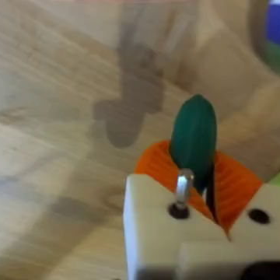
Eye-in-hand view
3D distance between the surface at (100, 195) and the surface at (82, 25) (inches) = 6.2
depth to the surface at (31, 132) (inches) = 9.2
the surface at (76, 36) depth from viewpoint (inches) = 8.1
